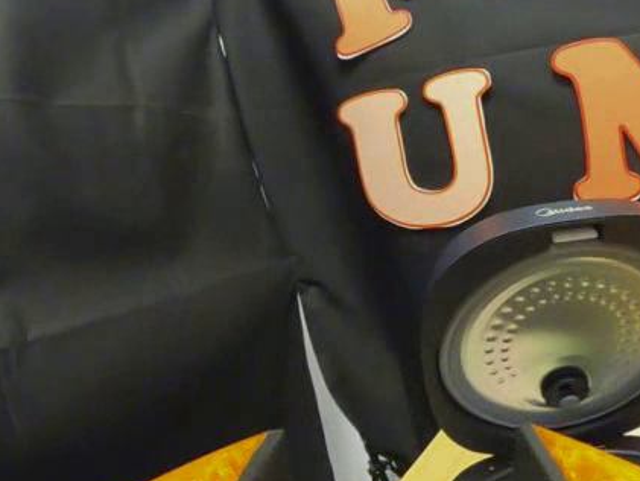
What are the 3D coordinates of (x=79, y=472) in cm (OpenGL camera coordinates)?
(-39.8, -41.7, -62.9)

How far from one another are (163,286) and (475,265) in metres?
0.68

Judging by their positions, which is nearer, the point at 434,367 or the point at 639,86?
the point at 434,367

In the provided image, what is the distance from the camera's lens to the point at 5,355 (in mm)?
586

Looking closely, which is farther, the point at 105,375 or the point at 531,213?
the point at 105,375

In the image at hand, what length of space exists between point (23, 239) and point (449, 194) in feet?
2.48

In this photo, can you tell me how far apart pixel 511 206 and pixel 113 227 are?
71.7 centimetres

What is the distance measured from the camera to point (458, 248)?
33.8cm

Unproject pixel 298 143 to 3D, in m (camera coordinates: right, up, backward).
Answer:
(-0.053, 0.253, -1.106)

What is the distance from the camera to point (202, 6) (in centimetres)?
115.7

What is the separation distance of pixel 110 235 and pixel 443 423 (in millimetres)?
656

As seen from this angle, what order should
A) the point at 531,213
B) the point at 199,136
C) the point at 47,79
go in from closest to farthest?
the point at 531,213
the point at 47,79
the point at 199,136

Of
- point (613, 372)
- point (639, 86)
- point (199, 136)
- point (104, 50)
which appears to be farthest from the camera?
point (199, 136)

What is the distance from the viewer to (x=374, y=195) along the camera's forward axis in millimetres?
999

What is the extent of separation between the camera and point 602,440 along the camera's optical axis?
37.0cm

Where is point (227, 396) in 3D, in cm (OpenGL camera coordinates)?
(-19.6, -35.8, -93.3)

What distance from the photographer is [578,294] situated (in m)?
0.34

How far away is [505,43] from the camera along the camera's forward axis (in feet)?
2.55

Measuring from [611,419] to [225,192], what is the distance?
2.968 ft

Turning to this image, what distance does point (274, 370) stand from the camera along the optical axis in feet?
3.51

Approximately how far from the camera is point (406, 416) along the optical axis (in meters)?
1.15

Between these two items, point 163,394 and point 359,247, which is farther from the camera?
point 359,247

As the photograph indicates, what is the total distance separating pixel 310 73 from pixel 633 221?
0.92 m
